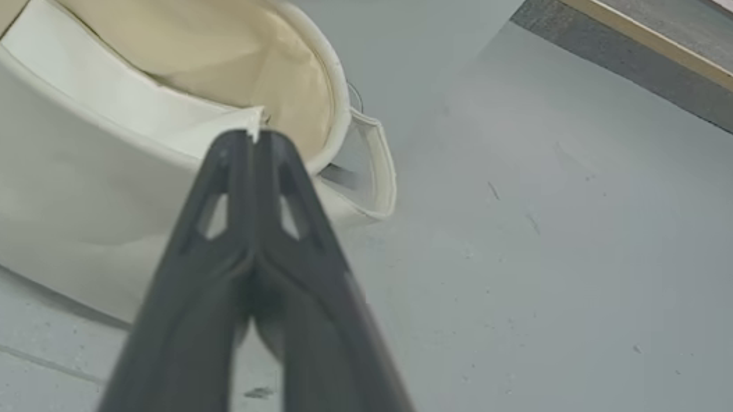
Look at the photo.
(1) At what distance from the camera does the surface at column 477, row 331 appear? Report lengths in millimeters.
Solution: 784 mm.
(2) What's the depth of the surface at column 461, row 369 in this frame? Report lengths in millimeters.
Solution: 738 mm.
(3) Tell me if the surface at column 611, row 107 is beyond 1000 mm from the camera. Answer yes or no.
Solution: Yes.
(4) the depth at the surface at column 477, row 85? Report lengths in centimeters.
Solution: 113.1 cm.
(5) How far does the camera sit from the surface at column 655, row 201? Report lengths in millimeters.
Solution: 1197 mm.
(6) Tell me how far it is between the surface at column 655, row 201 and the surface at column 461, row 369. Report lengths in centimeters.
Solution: 61.8 cm.
